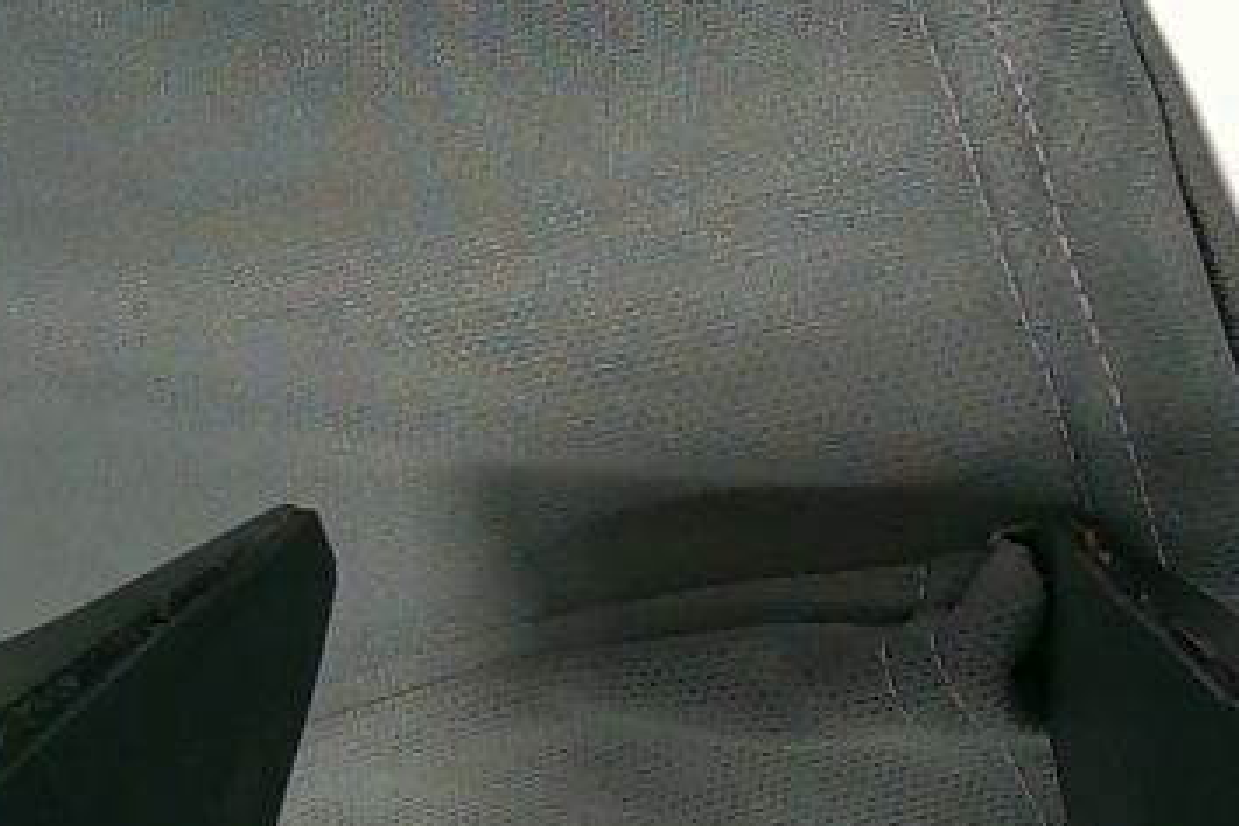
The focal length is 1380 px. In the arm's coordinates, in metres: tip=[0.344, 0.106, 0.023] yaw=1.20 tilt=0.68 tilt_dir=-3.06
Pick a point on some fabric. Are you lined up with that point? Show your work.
Fabric: at (544, 103)
Going straight down, the gripper lands at: (714, 512)
Offset right in the picture ≈ -0.019 m
Offset up in the picture ≈ 0.046 m
Picture right, in the arm's axes = (cos(yaw), sin(yaw)) = (cos(1.20), sin(1.20)) = (0.362, 0.932)
Picture up, in the arm's axes = (-sin(yaw), cos(yaw)) = (-0.932, 0.362)
Move = offset right * picture right + offset up * picture up = -0.019 * (0.362, 0.932) + 0.046 * (-0.932, 0.362) = (-0.050, -0.001) m
New position = tip + move = (0.344, 0.106) + (-0.050, -0.001) = (0.294, 0.105) m
Distance to move = sqrt((-0.050)^2 + (-0.001)^2) = 0.050 m
Lined up (within 0.02 m)? 0.050 >= 0.02, so no
